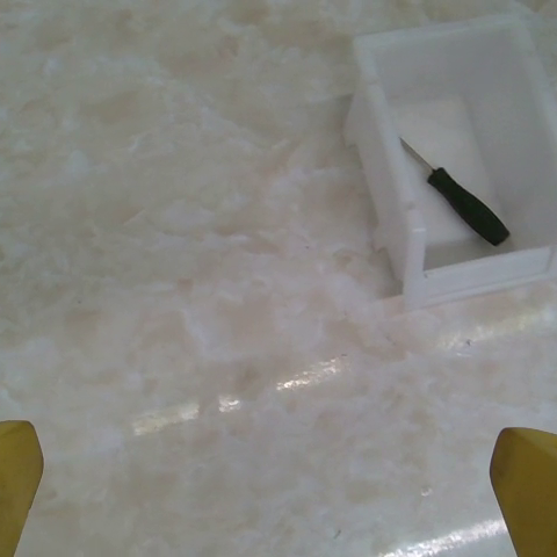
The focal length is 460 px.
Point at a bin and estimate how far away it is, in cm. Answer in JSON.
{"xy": [386, 174], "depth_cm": 29.6}
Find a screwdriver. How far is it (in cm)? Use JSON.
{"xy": [465, 203], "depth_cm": 34.8}
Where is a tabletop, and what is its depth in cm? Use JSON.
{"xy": [131, 232], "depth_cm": 35.4}
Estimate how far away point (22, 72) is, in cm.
38.4
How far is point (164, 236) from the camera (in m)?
0.353
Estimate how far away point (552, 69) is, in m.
0.391
